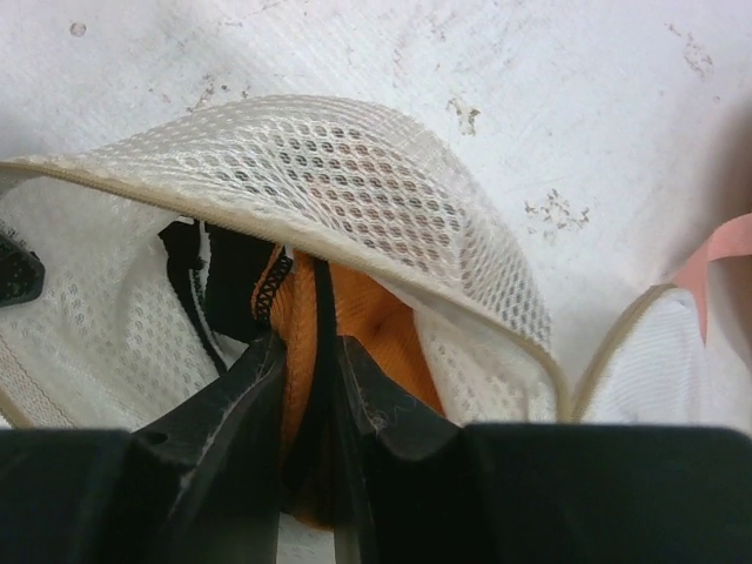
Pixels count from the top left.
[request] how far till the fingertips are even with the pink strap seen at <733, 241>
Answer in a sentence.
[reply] Ignoring sideways offset, the pink strap seen at <733, 241> is ahead of the fingertips along the tool axis by 3.8 in.
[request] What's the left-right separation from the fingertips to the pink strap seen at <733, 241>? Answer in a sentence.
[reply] The left-right offset of the pink strap seen at <733, 241> with respect to the end effector is 8.4 in to the right.
